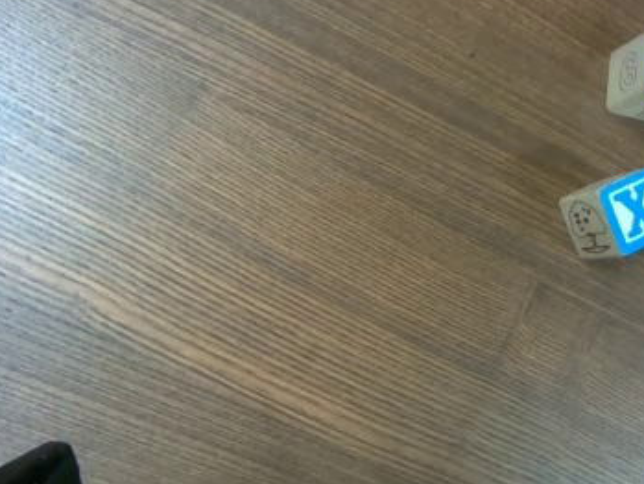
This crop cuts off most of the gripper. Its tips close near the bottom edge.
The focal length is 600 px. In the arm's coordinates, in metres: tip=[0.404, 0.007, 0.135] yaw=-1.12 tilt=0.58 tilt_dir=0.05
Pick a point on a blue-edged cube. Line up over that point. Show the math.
Blue-edged cube: pixel (619, 217)
Going straight down, the gripper lands at: (278, 372)
Error right in the image: about 0.134 m
Error up in the image: about 0.064 m
Image right, in the arm's axes = (cos(yaw), sin(yaw)) = (cos(-1.12), sin(-1.12)) = (0.436, -0.900)
Image up, in the arm's axes = (-sin(yaw), cos(yaw)) = (0.900, 0.436)
Move = error right * image right + error up * image up = 0.134 * (0.436, -0.900) + 0.064 * (0.900, 0.436) = (0.116, -0.093) m
New position = tip + move = (0.404, 0.007) + (0.116, -0.093) = (0.520, -0.086) m
Distance to move = sqrt(0.116^2 + (-0.093)^2) = 0.149 m
Lined up before the move (within 0.02 m)? 0.149 >= 0.02, so no
